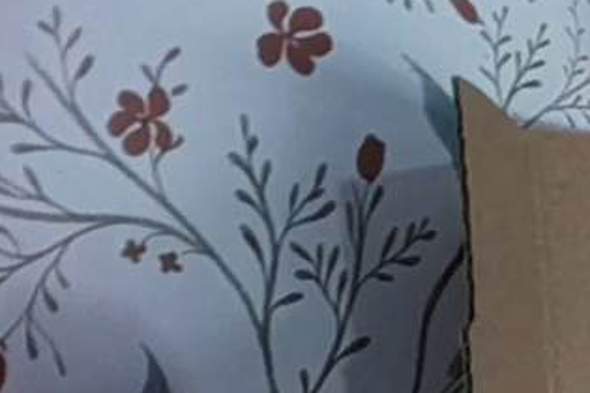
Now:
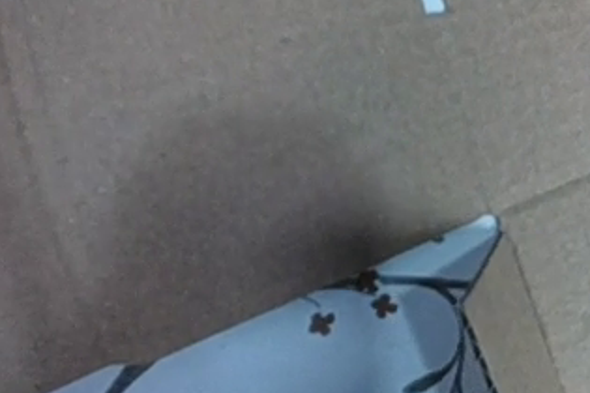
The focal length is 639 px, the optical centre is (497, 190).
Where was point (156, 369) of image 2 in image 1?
out of view
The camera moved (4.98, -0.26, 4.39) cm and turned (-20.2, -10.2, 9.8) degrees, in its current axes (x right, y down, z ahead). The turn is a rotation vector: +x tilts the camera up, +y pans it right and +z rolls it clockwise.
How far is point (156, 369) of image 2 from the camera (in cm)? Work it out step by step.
Match in image 1: out of view, so can't triangulate
Estimated depth ≈ 8.2 cm
